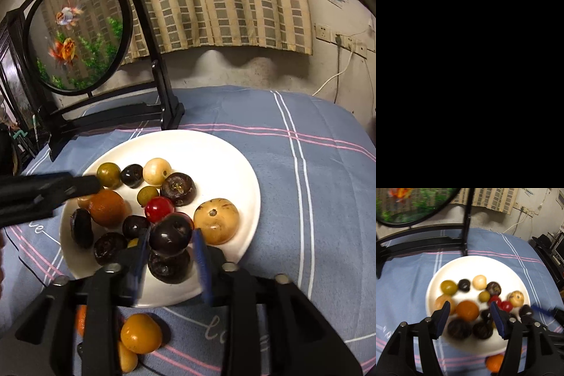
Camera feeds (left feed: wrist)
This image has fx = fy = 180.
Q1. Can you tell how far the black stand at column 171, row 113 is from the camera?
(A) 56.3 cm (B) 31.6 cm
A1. (B)

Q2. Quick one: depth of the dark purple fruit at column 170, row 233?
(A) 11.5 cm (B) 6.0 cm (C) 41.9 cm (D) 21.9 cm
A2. (A)

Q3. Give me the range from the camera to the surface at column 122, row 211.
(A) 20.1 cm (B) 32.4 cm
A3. (A)

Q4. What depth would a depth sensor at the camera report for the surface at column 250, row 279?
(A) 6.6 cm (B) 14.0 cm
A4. (A)

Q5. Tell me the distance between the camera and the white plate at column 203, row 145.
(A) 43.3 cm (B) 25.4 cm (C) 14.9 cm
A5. (B)

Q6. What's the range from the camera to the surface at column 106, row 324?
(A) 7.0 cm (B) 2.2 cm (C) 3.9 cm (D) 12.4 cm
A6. (C)

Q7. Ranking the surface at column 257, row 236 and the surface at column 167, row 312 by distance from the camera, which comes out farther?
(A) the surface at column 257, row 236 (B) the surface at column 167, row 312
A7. (A)

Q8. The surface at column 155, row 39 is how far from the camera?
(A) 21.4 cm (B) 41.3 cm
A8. (A)

